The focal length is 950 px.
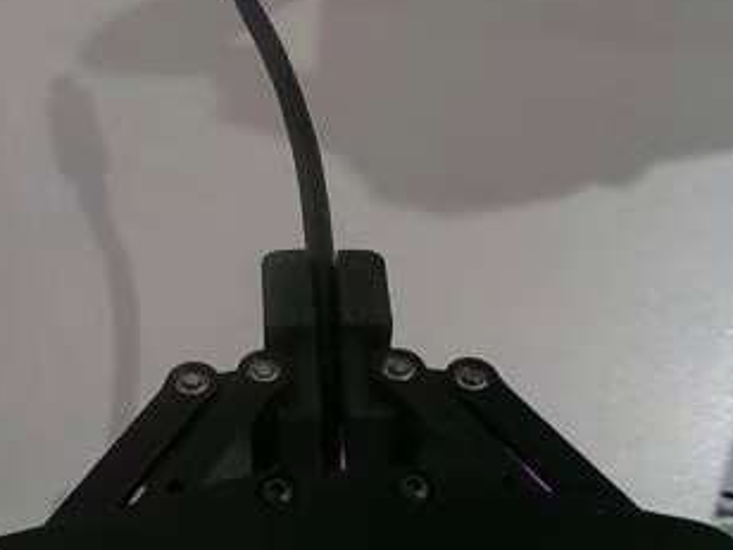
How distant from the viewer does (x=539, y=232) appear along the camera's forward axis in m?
0.249

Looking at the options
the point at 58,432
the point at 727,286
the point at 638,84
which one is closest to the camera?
the point at 58,432

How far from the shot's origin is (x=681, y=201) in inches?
10.03

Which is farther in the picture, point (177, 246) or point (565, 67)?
point (565, 67)

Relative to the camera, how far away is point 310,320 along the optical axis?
0.158 m

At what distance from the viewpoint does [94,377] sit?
8.96 inches

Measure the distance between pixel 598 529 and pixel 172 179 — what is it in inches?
6.66

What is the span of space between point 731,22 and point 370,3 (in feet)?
0.347

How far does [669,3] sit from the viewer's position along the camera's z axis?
28.2cm

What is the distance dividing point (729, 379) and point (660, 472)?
3.0 cm

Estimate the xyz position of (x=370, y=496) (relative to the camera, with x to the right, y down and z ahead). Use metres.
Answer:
(0.000, 0.026, 0.112)

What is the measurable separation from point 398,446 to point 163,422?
0.118 feet

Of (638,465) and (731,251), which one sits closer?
(638,465)

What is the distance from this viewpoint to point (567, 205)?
25.3 cm

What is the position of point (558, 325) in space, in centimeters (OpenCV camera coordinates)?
(4.7, 1.2, 23.9)

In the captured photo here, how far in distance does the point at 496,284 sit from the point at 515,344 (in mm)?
16

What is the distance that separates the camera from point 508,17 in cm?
27.7

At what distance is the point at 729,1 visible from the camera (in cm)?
28.3

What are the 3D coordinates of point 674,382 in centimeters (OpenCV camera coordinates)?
(7.4, 2.5, 23.4)

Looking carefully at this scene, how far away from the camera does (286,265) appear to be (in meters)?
0.165

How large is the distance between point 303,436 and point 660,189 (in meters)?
0.148

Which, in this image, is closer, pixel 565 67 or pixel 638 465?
pixel 638 465

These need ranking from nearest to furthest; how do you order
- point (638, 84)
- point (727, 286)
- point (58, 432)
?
point (58, 432) < point (727, 286) < point (638, 84)
